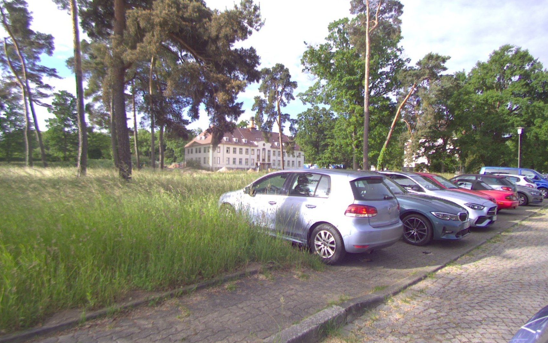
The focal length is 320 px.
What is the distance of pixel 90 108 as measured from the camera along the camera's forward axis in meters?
48.5

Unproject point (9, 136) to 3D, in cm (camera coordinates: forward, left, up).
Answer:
(7889, 6517, 828)

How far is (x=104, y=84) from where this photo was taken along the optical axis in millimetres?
7786

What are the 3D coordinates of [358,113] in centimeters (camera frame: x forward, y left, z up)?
(5035, -1340, 880)

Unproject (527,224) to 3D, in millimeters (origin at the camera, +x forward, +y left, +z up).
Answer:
(9644, -7683, -1551)

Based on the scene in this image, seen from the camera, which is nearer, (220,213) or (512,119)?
(220,213)

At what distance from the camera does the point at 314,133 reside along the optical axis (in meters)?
79.9

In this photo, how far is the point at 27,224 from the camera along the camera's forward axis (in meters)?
3.23

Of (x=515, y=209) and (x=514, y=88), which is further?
(x=514, y=88)

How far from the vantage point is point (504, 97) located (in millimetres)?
65206

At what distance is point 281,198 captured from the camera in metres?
5.23

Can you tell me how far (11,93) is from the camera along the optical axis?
142 ft

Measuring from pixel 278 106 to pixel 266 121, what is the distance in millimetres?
3704

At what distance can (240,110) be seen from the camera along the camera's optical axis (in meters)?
10.5

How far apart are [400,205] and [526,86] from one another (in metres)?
72.0

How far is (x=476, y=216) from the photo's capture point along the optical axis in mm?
8196

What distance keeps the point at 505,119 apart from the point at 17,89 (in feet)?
266

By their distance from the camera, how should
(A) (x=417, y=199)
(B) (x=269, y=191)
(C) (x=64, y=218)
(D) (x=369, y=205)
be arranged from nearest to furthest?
(C) (x=64, y=218), (D) (x=369, y=205), (B) (x=269, y=191), (A) (x=417, y=199)

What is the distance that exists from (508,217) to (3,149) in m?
102

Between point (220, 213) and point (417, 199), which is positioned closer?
point (220, 213)

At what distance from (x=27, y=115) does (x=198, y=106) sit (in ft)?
126

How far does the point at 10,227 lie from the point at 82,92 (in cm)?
5088

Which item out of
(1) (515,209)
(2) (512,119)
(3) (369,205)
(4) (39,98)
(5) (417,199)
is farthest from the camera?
(2) (512,119)
